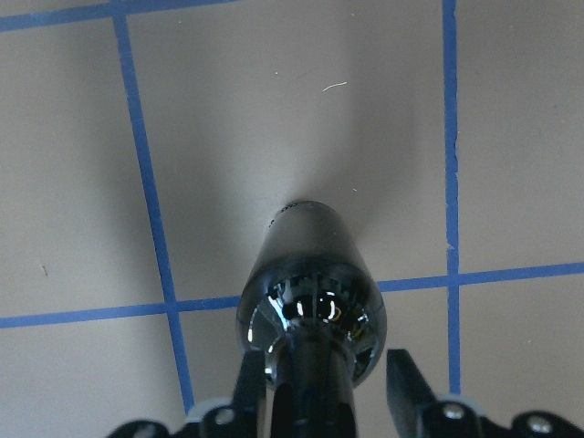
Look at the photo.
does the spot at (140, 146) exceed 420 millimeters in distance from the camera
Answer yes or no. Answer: No
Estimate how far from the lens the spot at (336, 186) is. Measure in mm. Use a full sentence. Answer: From where the picture was taken, the spot at (336, 186) is about 337 millimeters away.
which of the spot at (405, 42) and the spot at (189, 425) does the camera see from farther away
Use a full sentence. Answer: Of the spot at (405, 42) and the spot at (189, 425), the one farther from the camera is the spot at (405, 42).
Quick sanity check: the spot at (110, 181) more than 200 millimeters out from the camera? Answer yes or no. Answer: Yes
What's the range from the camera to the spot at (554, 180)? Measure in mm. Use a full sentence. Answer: Along the camera's viewing axis, the spot at (554, 180) is 333 millimeters out.
